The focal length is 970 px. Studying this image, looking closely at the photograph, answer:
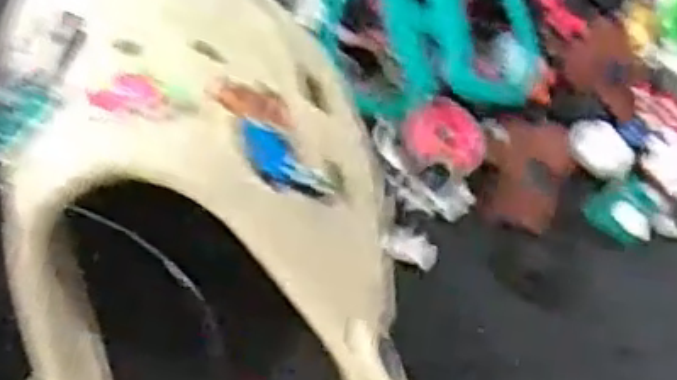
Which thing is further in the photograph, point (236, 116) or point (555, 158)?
point (555, 158)

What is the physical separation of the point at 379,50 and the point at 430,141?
1.68 inches

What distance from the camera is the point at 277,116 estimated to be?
0.30 meters

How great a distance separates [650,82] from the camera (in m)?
0.39

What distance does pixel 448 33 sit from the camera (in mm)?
382

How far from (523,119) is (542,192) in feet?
0.10

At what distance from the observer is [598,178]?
0.38m

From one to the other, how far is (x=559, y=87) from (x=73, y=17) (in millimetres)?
189

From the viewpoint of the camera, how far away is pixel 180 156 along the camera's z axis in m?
0.26

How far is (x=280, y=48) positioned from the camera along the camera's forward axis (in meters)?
0.33

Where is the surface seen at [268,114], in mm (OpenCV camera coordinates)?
(-21, -23, 296)

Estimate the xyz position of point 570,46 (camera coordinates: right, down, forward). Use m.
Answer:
(0.096, -0.060, 0.396)

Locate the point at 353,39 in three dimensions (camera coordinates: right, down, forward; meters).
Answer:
(0.006, -0.060, 0.393)

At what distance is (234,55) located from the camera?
12.22 inches

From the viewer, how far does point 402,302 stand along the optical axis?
1.196ft

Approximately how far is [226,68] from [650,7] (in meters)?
0.20

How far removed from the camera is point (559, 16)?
0.40 m

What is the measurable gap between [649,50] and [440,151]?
0.10 metres

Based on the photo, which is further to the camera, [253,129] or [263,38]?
[263,38]

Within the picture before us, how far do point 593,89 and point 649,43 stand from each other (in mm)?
34

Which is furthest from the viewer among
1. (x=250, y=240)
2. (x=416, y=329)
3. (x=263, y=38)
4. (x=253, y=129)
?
(x=416, y=329)

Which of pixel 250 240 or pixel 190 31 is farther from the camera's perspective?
pixel 190 31

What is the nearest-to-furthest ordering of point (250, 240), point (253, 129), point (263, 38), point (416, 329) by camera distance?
point (250, 240), point (253, 129), point (263, 38), point (416, 329)
